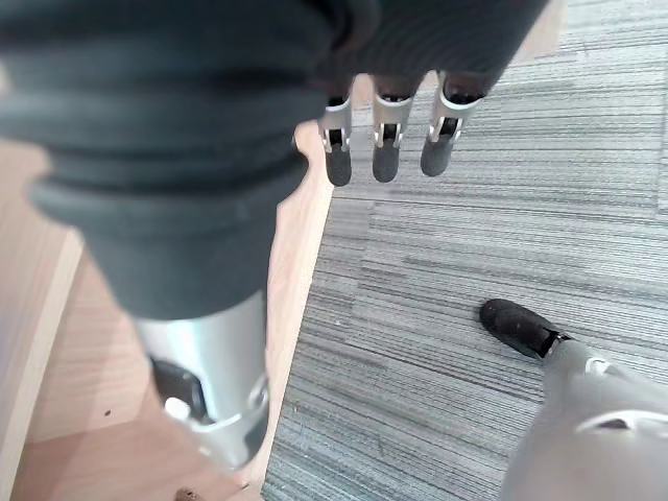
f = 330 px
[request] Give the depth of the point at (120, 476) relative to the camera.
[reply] 48.9 cm
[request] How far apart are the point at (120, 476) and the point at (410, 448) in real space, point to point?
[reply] 44.6 cm
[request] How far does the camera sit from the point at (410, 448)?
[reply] 54.0 cm
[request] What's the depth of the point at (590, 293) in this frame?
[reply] 48.4 cm
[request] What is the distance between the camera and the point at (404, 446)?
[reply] 54.5 cm
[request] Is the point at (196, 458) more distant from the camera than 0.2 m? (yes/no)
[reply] Yes
